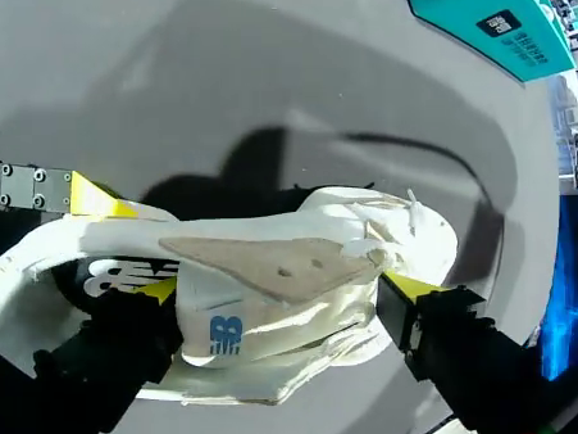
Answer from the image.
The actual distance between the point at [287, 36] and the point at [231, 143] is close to 0.100m.
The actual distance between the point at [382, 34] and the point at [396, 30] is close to 0.026m.
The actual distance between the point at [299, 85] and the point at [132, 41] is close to 0.132m.
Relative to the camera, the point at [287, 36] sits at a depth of 0.181m.
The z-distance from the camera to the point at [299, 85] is 0.188m.
